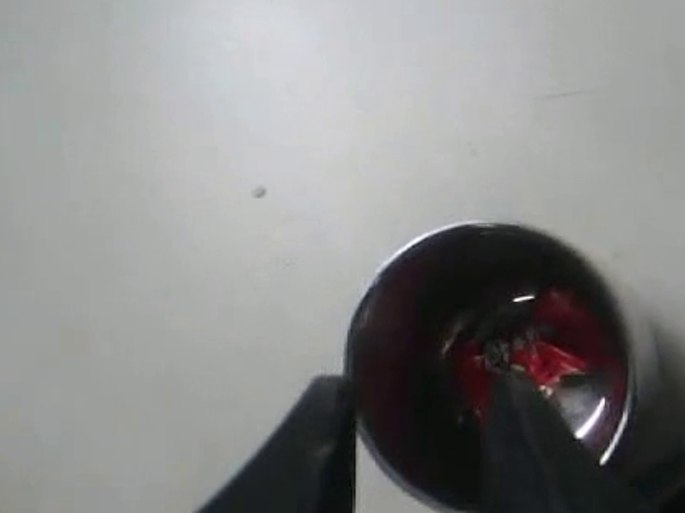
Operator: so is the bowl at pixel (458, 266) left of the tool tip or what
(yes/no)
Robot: No.
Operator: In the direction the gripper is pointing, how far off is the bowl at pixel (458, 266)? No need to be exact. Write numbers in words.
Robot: Nine centimetres.
